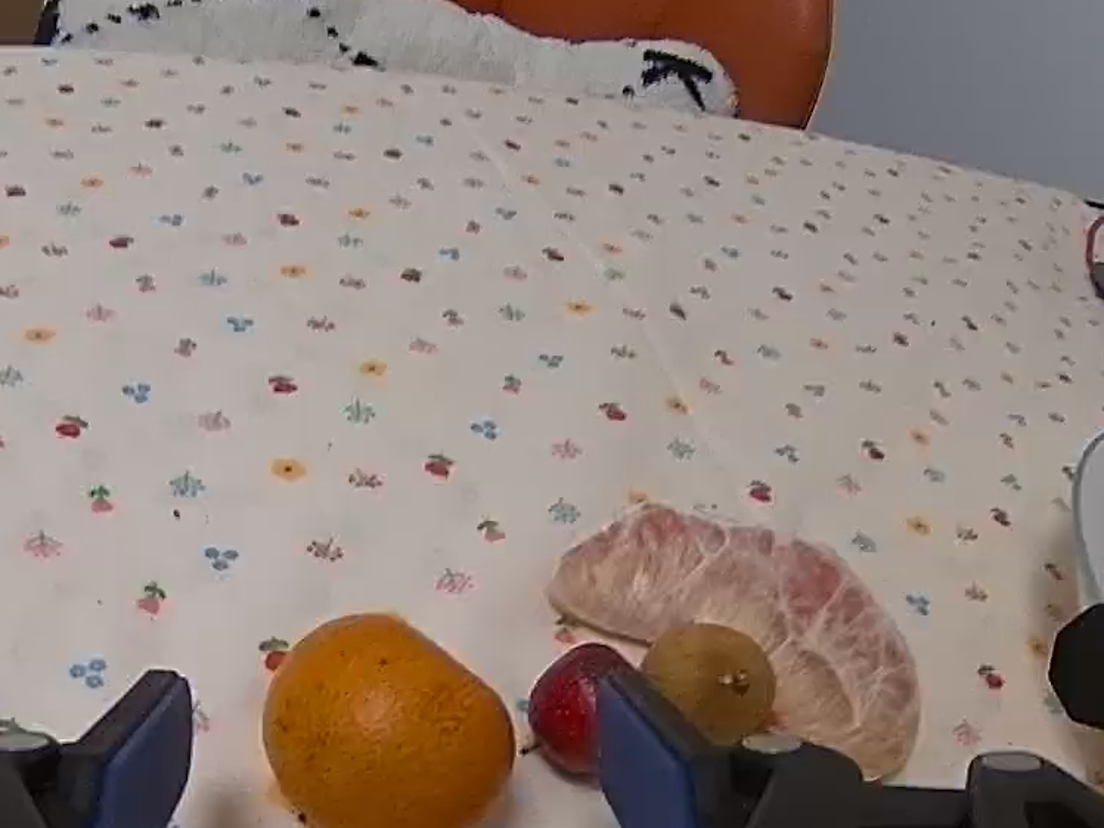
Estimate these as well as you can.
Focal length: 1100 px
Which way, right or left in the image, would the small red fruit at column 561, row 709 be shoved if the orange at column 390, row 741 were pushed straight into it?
Right
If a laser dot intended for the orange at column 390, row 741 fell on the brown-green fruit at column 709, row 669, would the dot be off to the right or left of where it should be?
Right
